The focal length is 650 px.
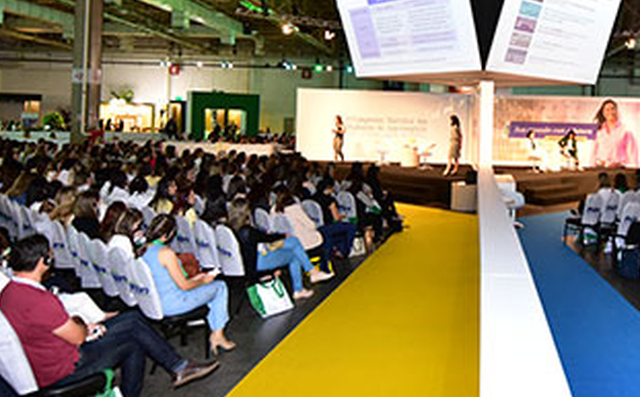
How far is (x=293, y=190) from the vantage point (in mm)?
7501

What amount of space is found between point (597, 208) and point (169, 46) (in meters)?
29.3

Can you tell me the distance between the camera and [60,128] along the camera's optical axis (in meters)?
22.1

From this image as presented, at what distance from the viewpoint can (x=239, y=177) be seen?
28.6 feet

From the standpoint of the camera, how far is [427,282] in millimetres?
6869

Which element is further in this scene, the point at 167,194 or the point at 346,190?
the point at 346,190

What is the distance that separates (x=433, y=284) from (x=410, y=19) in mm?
4900

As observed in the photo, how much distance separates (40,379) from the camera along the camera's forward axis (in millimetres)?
3544

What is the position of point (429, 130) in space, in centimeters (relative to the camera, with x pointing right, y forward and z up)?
(318, 1849, 197)

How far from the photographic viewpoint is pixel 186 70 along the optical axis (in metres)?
34.9

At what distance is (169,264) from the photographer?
15.1ft

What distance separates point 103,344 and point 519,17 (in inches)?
301

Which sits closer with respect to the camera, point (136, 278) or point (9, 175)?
point (136, 278)

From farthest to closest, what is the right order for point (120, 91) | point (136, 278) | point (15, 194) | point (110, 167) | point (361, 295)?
point (120, 91) > point (110, 167) > point (15, 194) > point (361, 295) > point (136, 278)

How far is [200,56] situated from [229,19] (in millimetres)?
7271

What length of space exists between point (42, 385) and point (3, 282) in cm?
53

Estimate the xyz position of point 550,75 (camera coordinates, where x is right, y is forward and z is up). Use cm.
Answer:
(381, 1016, 205)

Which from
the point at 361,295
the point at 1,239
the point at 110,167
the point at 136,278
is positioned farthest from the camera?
the point at 110,167

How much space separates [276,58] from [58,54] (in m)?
10.2

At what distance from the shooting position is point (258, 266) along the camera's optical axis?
618 cm

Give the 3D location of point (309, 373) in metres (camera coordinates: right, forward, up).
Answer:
(-0.02, 4.57, -1.14)

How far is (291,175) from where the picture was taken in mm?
8075

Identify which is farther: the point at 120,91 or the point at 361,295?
the point at 120,91
